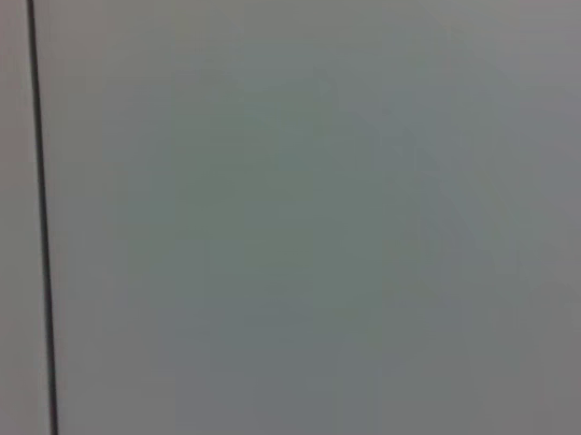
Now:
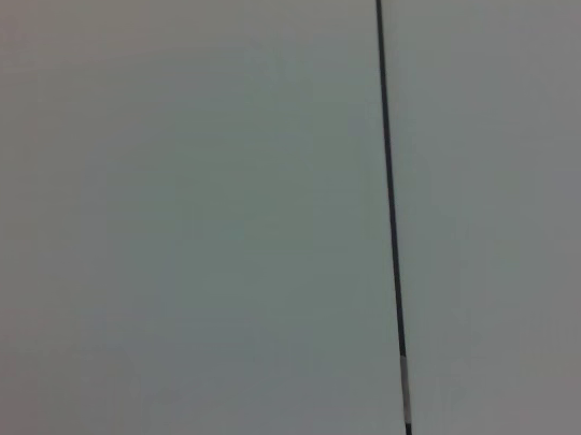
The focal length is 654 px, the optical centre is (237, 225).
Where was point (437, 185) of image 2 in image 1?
[112, 399]
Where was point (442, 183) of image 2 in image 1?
[119, 395]
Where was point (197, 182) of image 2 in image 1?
out of view
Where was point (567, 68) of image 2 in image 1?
[261, 245]
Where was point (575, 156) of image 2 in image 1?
[274, 353]
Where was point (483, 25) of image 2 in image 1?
[163, 193]
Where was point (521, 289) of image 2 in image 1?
out of view
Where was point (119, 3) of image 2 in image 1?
out of view
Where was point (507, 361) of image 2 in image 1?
out of view
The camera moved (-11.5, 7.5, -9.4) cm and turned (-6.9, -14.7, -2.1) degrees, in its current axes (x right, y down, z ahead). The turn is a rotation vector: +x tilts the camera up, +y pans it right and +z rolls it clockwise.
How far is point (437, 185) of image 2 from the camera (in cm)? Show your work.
Match in image 1: (112, 399)
Lens distortion: small
Corrected for the turn = (112, 399) rotated by (6.9, 14.7, 2.1) degrees = (278, 313)
Parallax in x = 278 − 437 = -159 px
Pixels from centre = 278 − 237 = 41 px
Depth = (focal length × move right − pixels from centre × move ahead) / parallax = (654 × (-11.5) − 41 × (-9.4)) / (-159) = (-7521 − (-385.4)) / (-159) = -7135.6 / (-159) = 44.9 cm
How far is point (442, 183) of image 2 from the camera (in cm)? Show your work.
Match in image 1: (119, 395)
Lens distortion: small
Corrected for the turn = (119, 395) rotated by (6.9, 14.7, 2.1) degrees = (285, 310)
Parallax in x = 285 − 442 = -157 px
Pixels from centre = 285 − 237 = 48 px
Depth = (focal length × move right − pixels from centre × move ahead) / parallax = (654 × (-11.5) − 48 × (-9.4)) / (-157) = (-7521 − (-451.2)) / (-157) = -7069.8 / (-157) = 45.0 cm
